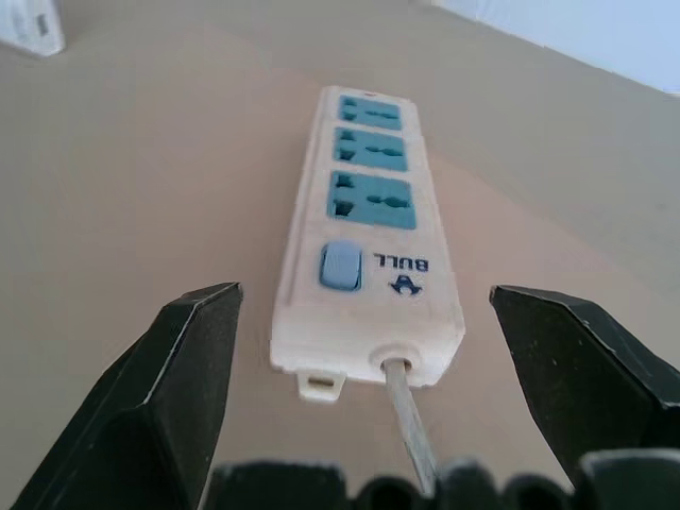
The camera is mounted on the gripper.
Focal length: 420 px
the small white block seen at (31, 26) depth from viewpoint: 10.7 in
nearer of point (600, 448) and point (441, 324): point (600, 448)
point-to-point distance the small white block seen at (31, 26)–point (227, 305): 11.6 in
